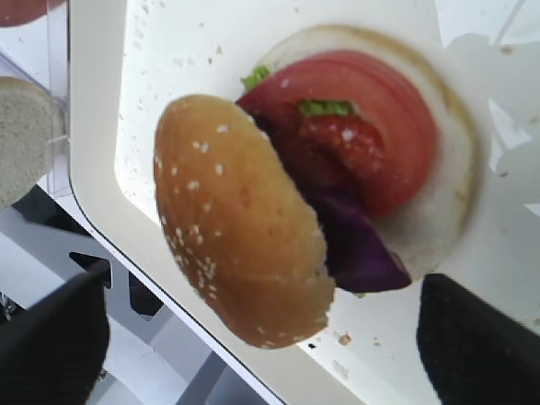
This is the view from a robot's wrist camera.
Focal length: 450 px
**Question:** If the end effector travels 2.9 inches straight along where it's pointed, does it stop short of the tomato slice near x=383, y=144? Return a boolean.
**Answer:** False

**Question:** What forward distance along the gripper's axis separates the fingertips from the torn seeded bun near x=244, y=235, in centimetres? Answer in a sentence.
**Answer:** Along the tool axis, the torn seeded bun near x=244, y=235 sits beyond the tool tip by 0.6 centimetres.

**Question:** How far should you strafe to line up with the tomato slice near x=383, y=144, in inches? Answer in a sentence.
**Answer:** Lining my fingers up with the tomato slice near x=383, y=144 takes a sideways move of 1.4 inches right.

